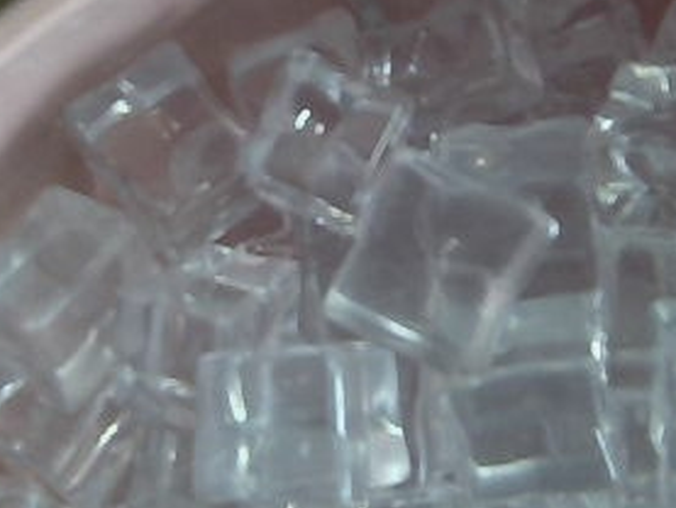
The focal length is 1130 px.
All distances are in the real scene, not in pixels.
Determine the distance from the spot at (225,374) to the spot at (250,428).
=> They're about 0.8 centimetres apart.
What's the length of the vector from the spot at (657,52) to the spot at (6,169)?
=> ~9.8 centimetres
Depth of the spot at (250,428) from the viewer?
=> Depth: 15.4 centimetres.
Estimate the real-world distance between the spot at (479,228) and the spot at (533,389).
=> That's roughly 2.8 centimetres.
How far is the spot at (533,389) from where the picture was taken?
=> Roughly 16.2 centimetres from the viewpoint.
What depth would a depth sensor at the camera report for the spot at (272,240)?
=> Approximately 16.8 centimetres.
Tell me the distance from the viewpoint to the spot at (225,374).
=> Its depth is about 15.5 centimetres.
